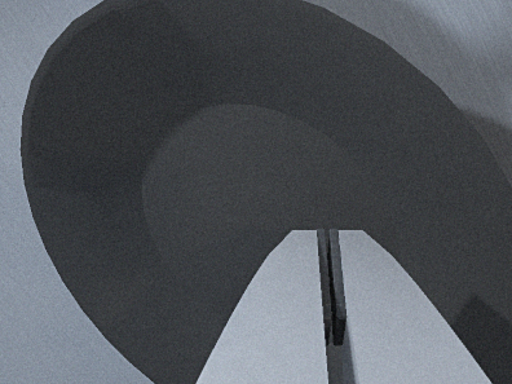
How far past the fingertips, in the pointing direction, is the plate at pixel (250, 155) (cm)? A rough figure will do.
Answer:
4cm.
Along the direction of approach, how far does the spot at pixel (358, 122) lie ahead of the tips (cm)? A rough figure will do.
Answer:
3cm.
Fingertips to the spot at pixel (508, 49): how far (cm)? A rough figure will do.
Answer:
7cm.
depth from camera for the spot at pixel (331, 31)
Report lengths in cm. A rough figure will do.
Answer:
11cm.
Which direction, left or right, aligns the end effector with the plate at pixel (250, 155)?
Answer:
Left.
